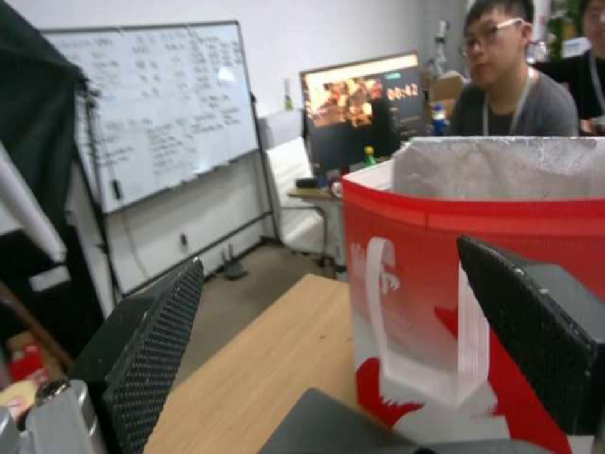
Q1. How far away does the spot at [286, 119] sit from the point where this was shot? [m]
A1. 2.95

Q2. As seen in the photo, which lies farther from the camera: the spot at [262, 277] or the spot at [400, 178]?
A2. spot at [262, 277]

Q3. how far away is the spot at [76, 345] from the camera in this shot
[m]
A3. 2.17

